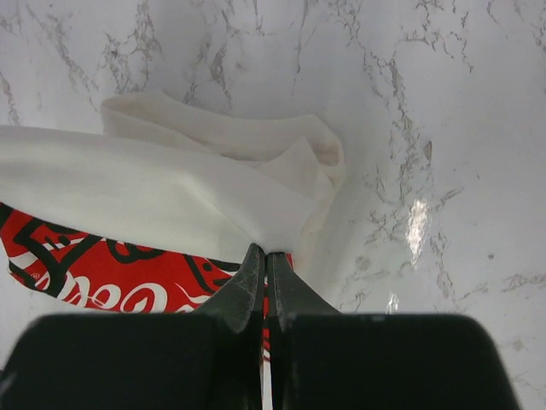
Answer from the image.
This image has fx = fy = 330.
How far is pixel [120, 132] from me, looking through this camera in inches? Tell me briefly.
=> That's 12.5 in.
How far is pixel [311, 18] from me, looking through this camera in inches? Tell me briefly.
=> That's 10.3 in.
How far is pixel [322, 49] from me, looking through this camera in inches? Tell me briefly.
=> That's 10.4 in.
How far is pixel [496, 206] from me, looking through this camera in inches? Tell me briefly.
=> That's 9.8 in.
